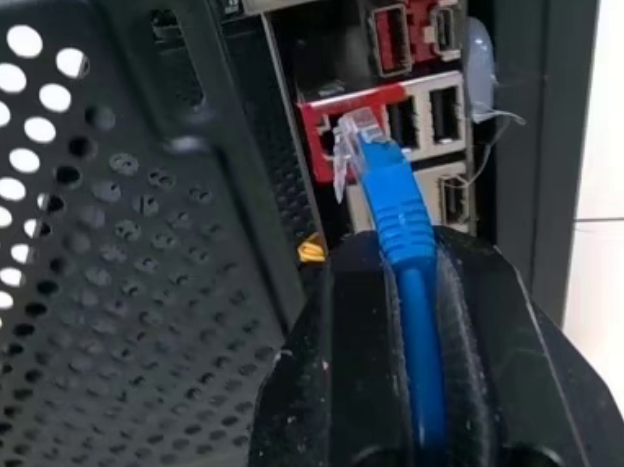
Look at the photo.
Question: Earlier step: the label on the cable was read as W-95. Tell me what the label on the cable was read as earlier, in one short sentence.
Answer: The label on the cable was read as W-95.

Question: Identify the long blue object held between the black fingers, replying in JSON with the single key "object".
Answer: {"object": "ethernet cable"}

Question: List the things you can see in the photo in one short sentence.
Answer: There is a blue cable with a clear plug, a panel of ports, red tape, a black perforated panel, a small yellow item and black gripper fingers.

Question: What's the z-distance of the port at (330, 134) from the camera? Measure in inches. Reply in plain English.
Answer: About 4.9 inches from the camera.

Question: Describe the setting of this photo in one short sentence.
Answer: It shows the connector panel of a computer or similar electronic device, next to a black perforated panel.

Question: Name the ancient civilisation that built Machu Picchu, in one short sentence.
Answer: Machu Picchu was built by the Inca.

